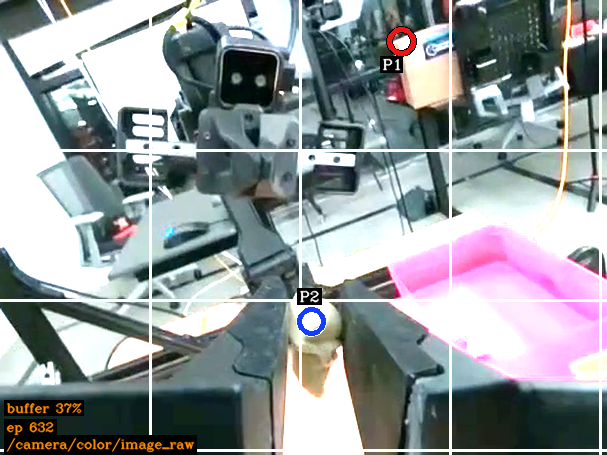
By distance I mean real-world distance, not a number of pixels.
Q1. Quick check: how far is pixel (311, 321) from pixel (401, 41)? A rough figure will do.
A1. 8 ft

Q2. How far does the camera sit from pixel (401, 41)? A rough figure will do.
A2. 7 ft

